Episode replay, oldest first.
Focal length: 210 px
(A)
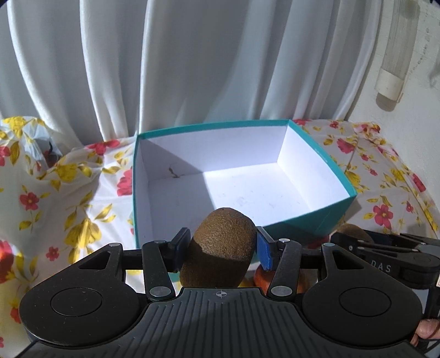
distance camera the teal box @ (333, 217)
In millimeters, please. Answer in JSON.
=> {"result_mm": 254}
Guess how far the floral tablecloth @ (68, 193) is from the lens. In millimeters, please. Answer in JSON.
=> {"result_mm": 329}
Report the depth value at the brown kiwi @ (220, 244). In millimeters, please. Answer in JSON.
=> {"result_mm": 120}
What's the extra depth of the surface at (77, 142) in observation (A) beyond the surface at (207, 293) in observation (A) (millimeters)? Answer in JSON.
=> {"result_mm": 356}
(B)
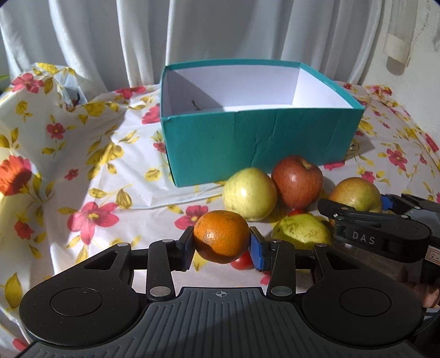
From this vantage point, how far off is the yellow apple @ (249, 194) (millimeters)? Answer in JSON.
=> {"result_mm": 206}
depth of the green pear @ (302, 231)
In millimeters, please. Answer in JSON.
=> {"result_mm": 171}
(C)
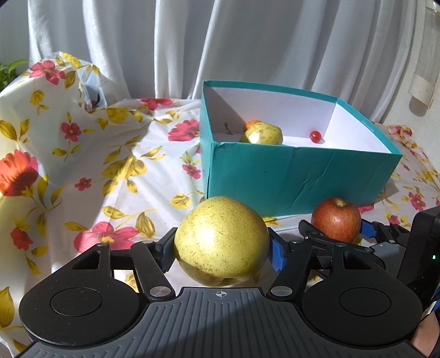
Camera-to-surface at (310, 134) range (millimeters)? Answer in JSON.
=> {"result_mm": 399}
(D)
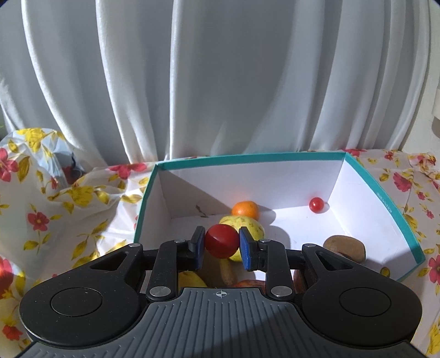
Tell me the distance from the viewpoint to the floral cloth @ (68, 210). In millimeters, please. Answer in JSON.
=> {"result_mm": 296}
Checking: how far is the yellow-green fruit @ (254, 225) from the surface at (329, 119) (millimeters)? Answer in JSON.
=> {"result_mm": 352}
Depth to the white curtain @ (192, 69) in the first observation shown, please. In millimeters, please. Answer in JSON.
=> {"result_mm": 405}
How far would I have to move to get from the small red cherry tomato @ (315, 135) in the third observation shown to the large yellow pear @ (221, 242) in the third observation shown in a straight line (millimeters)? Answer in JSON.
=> {"result_mm": 376}
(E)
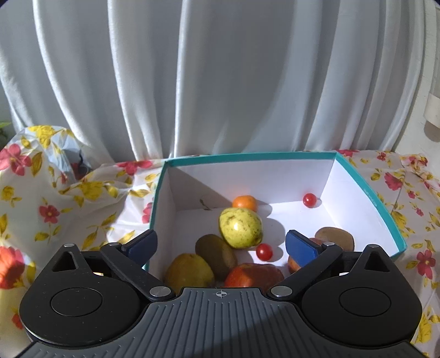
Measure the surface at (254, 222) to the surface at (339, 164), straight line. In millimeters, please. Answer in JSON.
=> {"result_mm": 177}
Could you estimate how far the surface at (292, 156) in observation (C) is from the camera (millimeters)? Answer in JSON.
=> {"result_mm": 185}
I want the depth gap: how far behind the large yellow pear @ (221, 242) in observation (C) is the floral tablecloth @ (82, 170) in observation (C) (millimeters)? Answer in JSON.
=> {"result_mm": 185}
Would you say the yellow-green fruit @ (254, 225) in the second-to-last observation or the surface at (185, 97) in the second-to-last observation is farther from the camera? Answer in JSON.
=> {"result": "surface at (185, 97) in the second-to-last observation"}
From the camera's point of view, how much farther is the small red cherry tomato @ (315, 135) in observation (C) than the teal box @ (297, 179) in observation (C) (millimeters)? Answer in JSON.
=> {"result_mm": 186}
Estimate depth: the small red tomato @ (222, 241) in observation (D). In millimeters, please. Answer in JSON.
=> {"result_mm": 128}
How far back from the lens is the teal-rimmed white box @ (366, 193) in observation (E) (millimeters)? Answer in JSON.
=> {"result_mm": 241}
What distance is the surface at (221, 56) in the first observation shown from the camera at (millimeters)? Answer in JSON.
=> {"result_mm": 410}
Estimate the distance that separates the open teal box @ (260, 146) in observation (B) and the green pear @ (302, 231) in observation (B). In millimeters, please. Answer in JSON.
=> {"result_mm": 117}
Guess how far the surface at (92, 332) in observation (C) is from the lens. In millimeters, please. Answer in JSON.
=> {"result_mm": 36}
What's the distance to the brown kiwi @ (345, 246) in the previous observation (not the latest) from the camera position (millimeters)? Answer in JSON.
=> {"result_mm": 225}
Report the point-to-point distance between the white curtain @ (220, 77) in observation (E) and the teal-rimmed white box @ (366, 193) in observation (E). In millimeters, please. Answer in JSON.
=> {"result_mm": 328}
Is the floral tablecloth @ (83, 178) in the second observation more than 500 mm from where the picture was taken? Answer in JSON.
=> {"result": false}
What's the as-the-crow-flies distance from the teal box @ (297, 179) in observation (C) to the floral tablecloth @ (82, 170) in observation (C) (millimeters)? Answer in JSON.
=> {"result_mm": 320}
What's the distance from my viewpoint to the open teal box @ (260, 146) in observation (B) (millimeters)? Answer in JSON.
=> {"result_mm": 245}
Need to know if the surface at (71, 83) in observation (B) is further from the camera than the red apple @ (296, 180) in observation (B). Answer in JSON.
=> {"result": true}
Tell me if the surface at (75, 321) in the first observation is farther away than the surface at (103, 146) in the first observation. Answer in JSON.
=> {"result": false}
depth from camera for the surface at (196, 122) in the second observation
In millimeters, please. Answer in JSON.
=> {"result_mm": 203}
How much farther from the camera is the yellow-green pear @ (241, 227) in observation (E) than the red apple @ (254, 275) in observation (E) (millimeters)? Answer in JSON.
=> {"result_mm": 69}
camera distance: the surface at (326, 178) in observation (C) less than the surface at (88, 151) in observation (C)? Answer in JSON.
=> {"result": true}
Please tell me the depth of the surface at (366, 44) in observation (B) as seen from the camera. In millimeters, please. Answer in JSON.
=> {"result_mm": 474}
